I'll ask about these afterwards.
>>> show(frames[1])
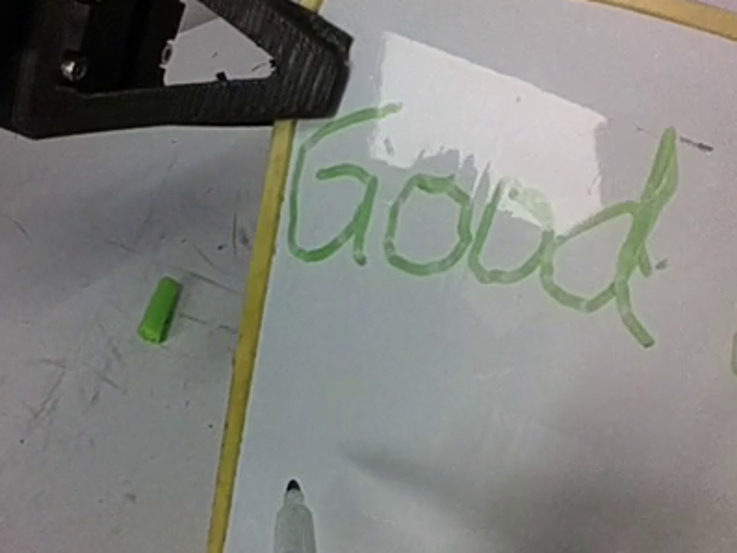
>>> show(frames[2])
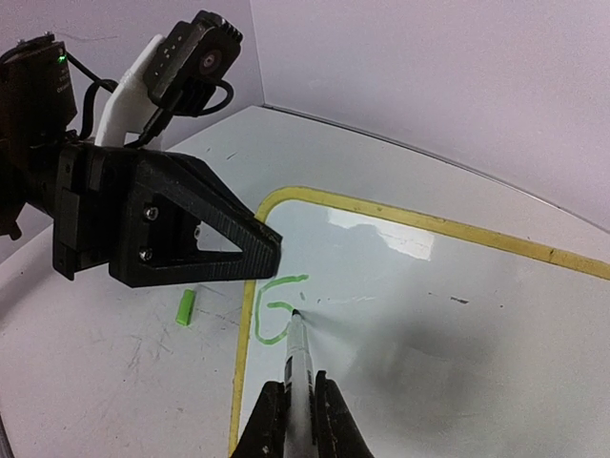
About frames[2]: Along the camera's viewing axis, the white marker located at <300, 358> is 10.8cm out.
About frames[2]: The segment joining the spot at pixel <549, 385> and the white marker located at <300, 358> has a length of 10.6cm.
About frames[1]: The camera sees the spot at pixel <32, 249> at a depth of 39.0cm.
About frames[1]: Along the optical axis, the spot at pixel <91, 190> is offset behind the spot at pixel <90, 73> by 29.1cm.
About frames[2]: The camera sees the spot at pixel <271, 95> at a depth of 76.2cm.
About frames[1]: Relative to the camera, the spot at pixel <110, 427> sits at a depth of 28.4cm.
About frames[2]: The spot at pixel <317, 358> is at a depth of 14.3cm.
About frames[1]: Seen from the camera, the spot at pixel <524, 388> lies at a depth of 14.2cm.
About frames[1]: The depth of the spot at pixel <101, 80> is 15.1cm.
